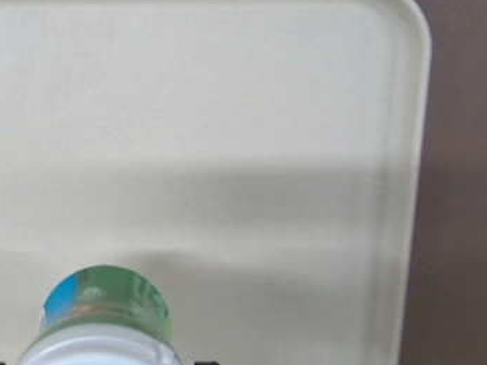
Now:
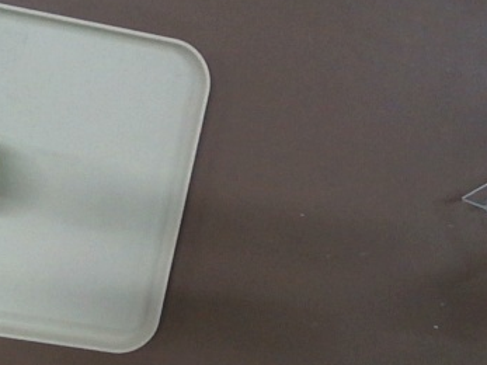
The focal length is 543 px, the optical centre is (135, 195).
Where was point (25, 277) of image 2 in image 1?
out of view
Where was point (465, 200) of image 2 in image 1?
out of view
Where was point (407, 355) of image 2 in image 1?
out of view
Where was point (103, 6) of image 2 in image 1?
out of view
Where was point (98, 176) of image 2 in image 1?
[260, 224]
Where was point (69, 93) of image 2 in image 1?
[193, 102]
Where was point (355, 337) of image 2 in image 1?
out of view
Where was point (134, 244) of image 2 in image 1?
[331, 322]
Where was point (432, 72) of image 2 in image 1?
out of view
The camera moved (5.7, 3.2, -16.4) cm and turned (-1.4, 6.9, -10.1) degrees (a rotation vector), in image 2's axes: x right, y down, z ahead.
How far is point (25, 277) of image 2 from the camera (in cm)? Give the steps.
Match in image 1: out of view, so can't triangulate
Depth by eye ≈ 46.1 cm
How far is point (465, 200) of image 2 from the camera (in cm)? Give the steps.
Match in image 1: out of view, so can't triangulate
Depth by eye ≈ 47.4 cm
